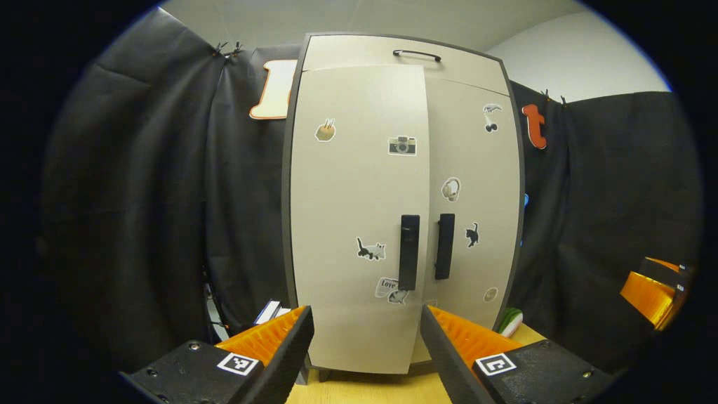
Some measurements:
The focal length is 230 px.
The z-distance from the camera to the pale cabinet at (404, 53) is 0.403 m.
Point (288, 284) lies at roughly 0.405 m from the camera.
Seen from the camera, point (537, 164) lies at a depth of 0.772 m.
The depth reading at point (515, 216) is 0.406 m.
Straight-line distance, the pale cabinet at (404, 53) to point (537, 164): 0.822 m.
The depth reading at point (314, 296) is 0.394 m.
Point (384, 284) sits 0.357 m from the camera.
